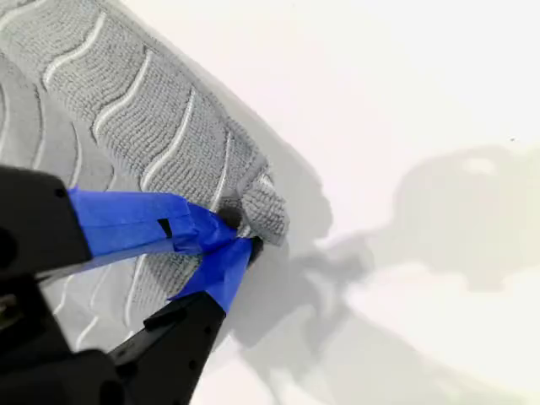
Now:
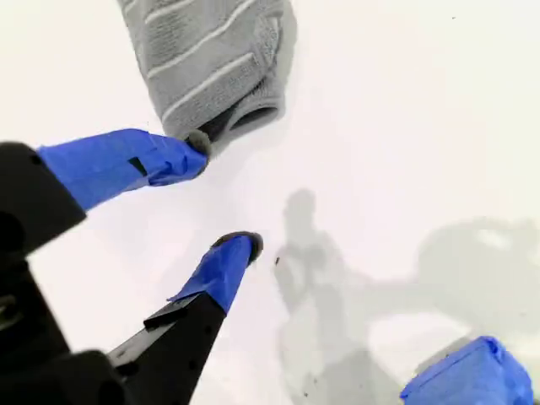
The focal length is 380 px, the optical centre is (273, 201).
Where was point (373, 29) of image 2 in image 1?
[409, 159]
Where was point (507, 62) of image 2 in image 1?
out of view
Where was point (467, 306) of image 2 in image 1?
out of view
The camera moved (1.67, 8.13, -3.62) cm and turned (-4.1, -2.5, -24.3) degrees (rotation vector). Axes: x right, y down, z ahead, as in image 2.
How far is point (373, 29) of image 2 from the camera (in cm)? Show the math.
In image 1: (409, 159)
Lens distortion: small
Corrected for the turn = (409, 159) rotated by (4.1, 2.5, 24.3) degrees = (439, 196)
Shift in y = 196 − 29 = 167 px
Pixels from centre = 196 − 201 = -5 px
Depth = (focal length × move down − pixels from centre × move ahead) ÷ shift = (380 × 8.13 − (-5) × (-3.62)) ÷ 167 = (3089.4 − 18.1) ÷ 167 = 3071.3 ÷ 167 = 18.4 cm
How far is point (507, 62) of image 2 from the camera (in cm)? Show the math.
In image 1: out of view, so can't triangulate
Depth ≈ 16.5 cm
